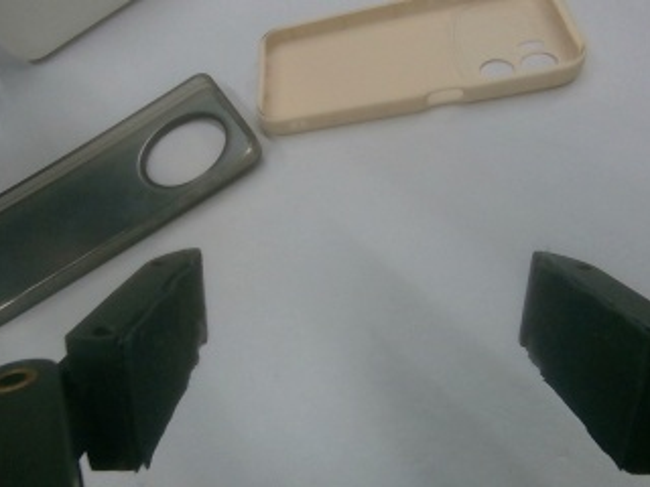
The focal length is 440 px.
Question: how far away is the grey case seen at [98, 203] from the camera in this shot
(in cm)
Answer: 24.0

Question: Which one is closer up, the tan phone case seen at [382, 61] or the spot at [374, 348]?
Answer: spot at [374, 348]

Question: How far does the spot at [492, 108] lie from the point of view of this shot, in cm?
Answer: 22.0

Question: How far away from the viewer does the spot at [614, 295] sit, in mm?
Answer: 76

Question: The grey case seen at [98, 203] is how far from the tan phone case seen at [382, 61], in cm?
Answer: 17.6

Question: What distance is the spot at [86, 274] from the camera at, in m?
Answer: 0.220

